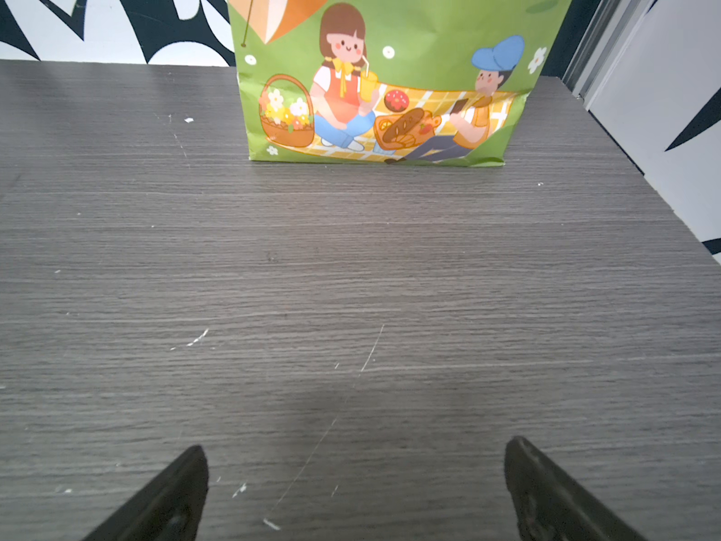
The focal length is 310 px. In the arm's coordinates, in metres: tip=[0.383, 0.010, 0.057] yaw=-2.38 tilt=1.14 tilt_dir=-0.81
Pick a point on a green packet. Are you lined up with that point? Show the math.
Green packet: pixel (388, 82)
Going straight down, the gripper lands at: (354, 474)
Offset right in the image ≈ 0.021 m
Offset up in the image ≈ 0.198 m
Image right, in the arm's axes = (cos(yaw), sin(yaw)) = (cos(-2.38), sin(-2.38)) = (-0.724, -0.690)
Image up, in the arm's axes = (-sin(yaw), cos(yaw)) = (0.690, -0.724)
Move = offset right × image right + offset up × image up = 0.021 × (-0.724, -0.690) + 0.198 × (0.690, -0.724) = (0.121, -0.158) m
Target = tip + move = (0.383, 0.010) + (0.121, -0.158) = (0.504, -0.148) m
Distance to move = √(0.121² + (-0.158)²) = 0.199 m
Lined up (within 0.02 m)? 0.199 ≥ 0.02, so no
